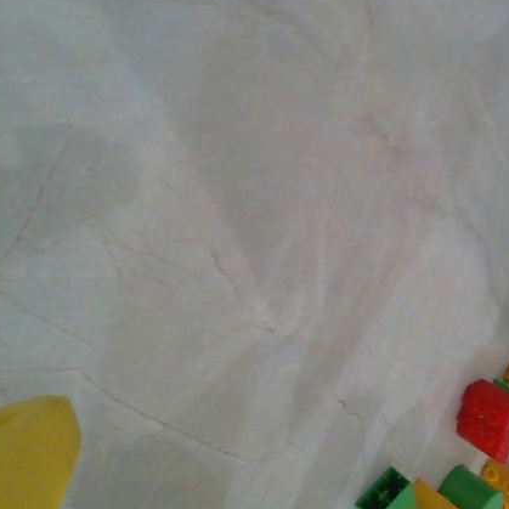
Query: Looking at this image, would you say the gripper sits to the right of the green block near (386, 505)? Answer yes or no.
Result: no
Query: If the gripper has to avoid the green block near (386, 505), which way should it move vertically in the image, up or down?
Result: up
